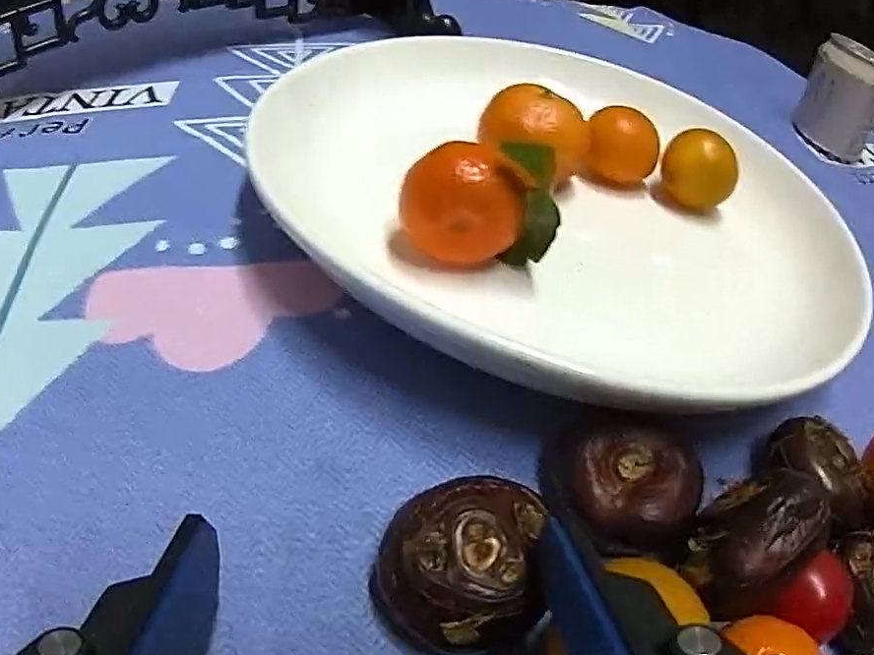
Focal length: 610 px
the orange at (x=464, y=205) grasp width = 3.8 cm
which farther the orange at (x=464, y=205) or the white plate at (x=649, y=302) = the white plate
